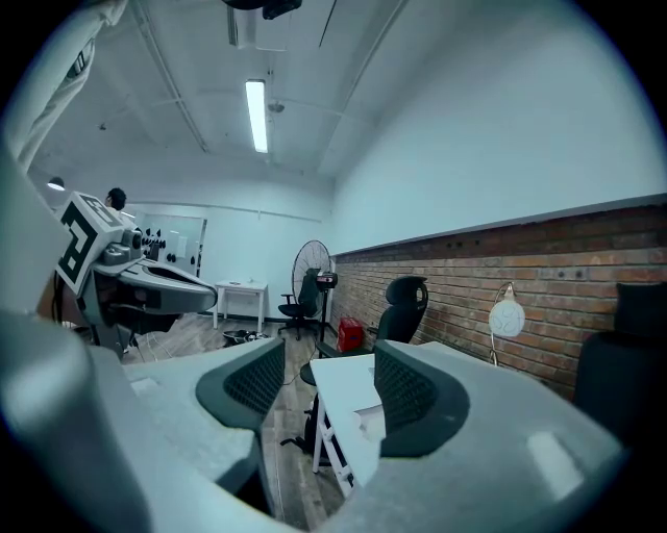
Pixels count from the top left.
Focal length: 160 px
> depth of the white table at <350, 401>
A rough figure will do. Say it as you would aloud.
forty-one centimetres
> How far away does the point at <381, 369> sit from the point where this was shot? A rough figure will do. Say it as you would aloud.
eight centimetres
> Depth comparison between the point at <378, 267> and the point at <296, 132>: which is farther?
the point at <296, 132>
